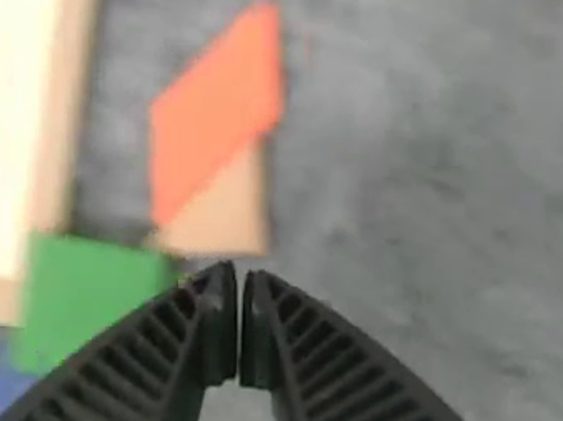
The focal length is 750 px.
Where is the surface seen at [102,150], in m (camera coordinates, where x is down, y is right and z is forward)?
(-0.017, -0.052, 0.219)

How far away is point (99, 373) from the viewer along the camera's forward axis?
10.1 cm

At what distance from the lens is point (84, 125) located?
0.718 ft

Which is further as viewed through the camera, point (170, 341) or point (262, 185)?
point (262, 185)

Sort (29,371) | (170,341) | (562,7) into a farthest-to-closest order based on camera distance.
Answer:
1. (562,7)
2. (29,371)
3. (170,341)

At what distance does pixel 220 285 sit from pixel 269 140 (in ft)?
0.362

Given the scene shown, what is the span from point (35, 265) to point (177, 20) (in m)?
0.082

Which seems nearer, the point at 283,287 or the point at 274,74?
the point at 283,287

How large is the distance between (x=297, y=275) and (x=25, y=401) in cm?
13.6

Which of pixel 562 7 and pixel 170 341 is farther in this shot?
pixel 562 7

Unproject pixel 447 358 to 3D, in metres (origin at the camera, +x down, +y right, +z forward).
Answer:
(0.044, 0.050, 0.232)

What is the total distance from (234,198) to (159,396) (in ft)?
0.406

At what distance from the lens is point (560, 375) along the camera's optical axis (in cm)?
23.7

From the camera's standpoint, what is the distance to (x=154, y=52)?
0.728 feet

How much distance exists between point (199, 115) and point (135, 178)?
1.03 inches

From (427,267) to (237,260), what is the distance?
0.058 metres

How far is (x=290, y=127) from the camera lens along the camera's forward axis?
0.227 meters

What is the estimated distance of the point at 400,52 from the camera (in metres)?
0.233

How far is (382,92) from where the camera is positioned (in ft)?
0.759

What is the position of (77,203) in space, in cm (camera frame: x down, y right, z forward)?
(-0.2, -5.9, 21.8)

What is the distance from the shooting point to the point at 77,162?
0.715 feet

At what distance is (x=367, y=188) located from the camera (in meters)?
0.230

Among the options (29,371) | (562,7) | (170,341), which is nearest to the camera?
(170,341)
